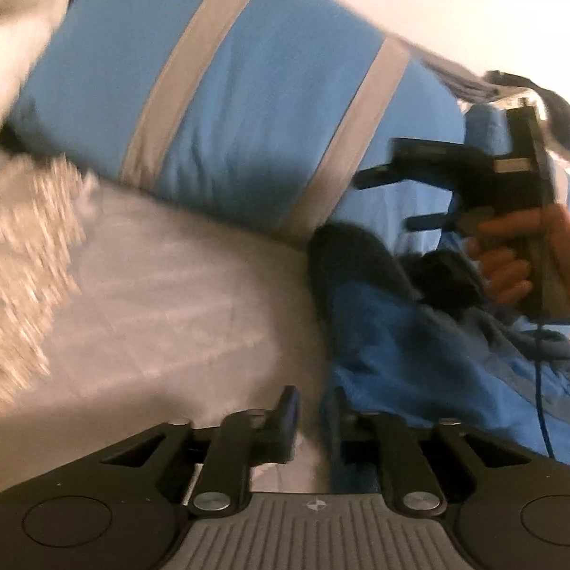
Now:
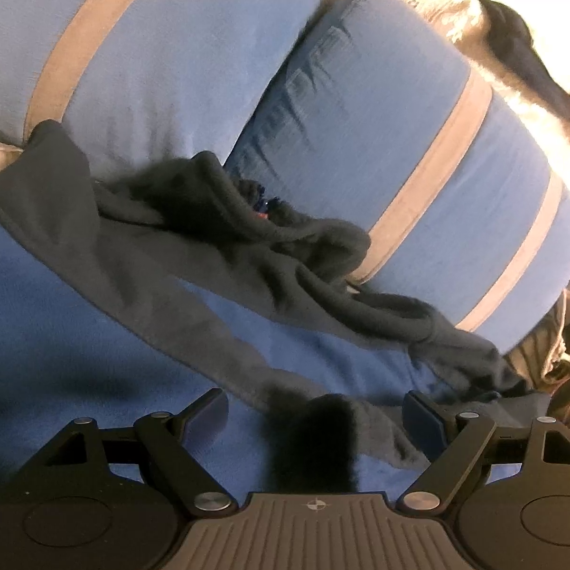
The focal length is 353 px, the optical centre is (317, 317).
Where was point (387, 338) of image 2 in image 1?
[539, 356]
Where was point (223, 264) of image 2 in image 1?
[453, 322]
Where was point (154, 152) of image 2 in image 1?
[398, 247]
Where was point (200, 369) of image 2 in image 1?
[496, 377]
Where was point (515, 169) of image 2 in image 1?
out of view
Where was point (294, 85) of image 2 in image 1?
hidden
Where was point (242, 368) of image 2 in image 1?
[506, 376]
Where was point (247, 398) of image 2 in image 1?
[514, 391]
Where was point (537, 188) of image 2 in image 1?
out of view
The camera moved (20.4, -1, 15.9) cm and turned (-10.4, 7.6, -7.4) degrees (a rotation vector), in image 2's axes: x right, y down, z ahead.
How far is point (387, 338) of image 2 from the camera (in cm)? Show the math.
Match in image 1: (539, 356)
Lens distortion: too large to triangulate
Depth ≈ 36.1 cm
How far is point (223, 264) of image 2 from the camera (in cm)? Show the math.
Match in image 1: (453, 322)
Lens distortion: too large to triangulate
Depth ≈ 29.5 cm
